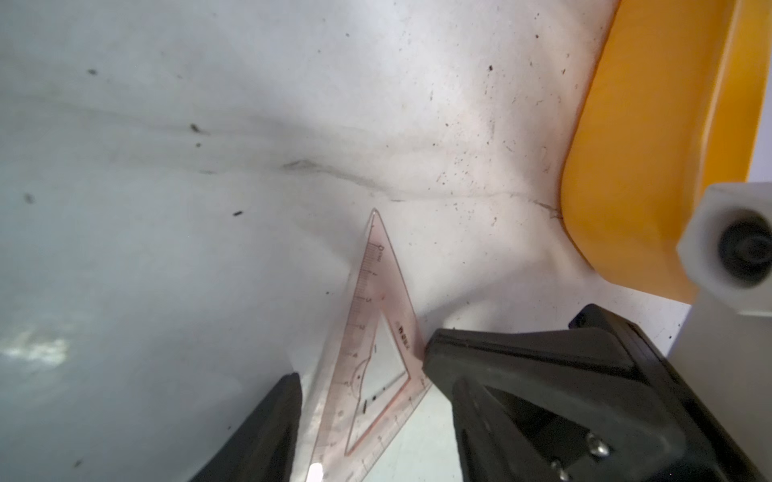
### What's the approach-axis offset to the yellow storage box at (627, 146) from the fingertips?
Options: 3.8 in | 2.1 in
3.8 in

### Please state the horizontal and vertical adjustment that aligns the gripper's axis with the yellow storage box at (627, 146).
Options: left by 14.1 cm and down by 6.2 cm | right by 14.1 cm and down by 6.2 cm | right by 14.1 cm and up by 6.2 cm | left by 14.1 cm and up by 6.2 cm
right by 14.1 cm and up by 6.2 cm

